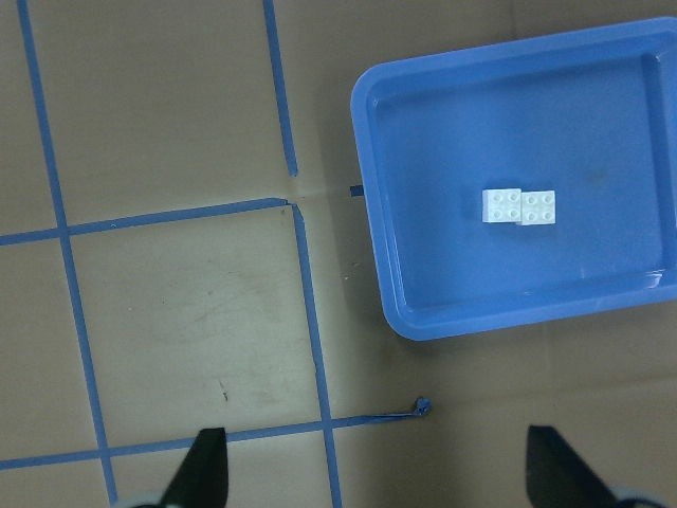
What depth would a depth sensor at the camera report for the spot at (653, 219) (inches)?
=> 19.6
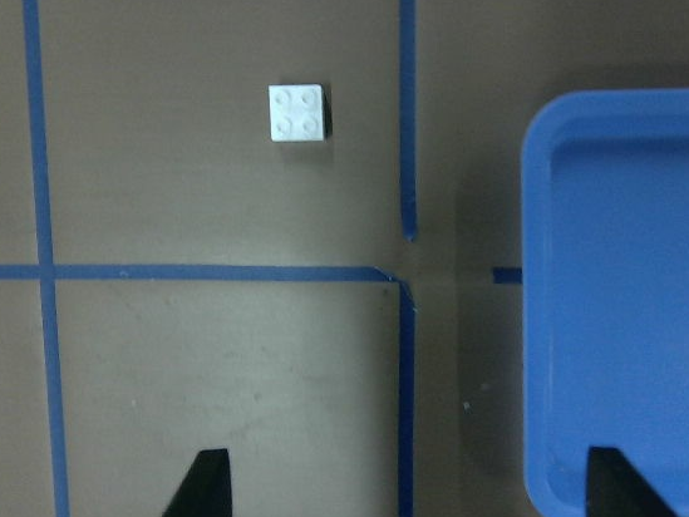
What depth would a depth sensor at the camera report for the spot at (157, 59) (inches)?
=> 14.7
